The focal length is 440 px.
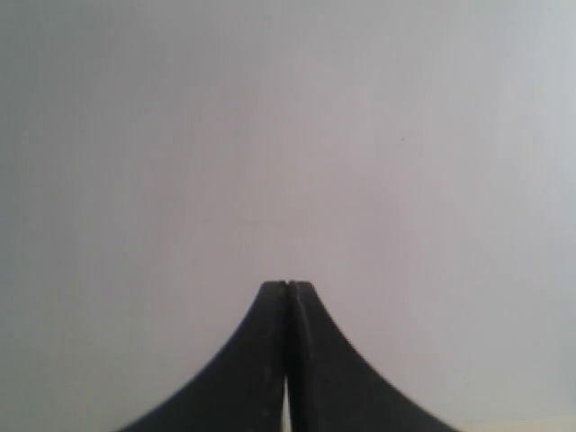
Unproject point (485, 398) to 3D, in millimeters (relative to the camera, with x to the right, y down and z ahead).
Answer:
(367, 373, 824)

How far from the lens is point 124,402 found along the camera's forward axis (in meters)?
0.63

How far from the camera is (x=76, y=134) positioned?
1.863 feet

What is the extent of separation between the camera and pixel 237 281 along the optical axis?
2.095 ft

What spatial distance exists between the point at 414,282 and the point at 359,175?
203mm

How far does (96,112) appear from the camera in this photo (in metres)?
0.57

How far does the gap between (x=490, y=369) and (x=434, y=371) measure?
0.12 meters

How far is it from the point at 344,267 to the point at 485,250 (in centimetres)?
24.6

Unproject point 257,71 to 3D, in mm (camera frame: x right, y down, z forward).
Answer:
(-39, -169, 606)

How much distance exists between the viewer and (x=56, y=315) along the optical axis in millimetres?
587

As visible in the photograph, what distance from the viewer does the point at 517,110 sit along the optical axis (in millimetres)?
700

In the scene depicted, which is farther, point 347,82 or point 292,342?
point 347,82

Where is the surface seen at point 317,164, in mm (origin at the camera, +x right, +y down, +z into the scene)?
(45, -46, 641)

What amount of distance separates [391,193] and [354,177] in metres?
0.07

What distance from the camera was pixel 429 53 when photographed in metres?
0.66

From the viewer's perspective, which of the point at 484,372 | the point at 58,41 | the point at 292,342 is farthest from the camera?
the point at 484,372

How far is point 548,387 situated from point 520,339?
6.22 inches

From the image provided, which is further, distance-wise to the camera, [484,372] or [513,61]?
[484,372]

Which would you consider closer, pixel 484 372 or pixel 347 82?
pixel 347 82

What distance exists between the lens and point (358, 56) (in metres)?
0.63

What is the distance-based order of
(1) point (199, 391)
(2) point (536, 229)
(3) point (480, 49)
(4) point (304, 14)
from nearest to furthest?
(1) point (199, 391)
(4) point (304, 14)
(3) point (480, 49)
(2) point (536, 229)

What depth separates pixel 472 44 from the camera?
2.185 ft

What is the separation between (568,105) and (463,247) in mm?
282
